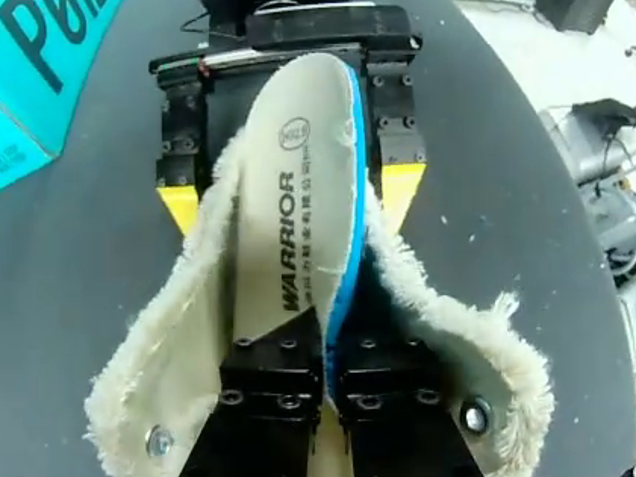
the surface at (185,200) camera range: 131 mm.
the surface at (485,20) camera range: 1228 mm.
distance the surface at (324,171) to the surface at (544,77): 1642 mm.
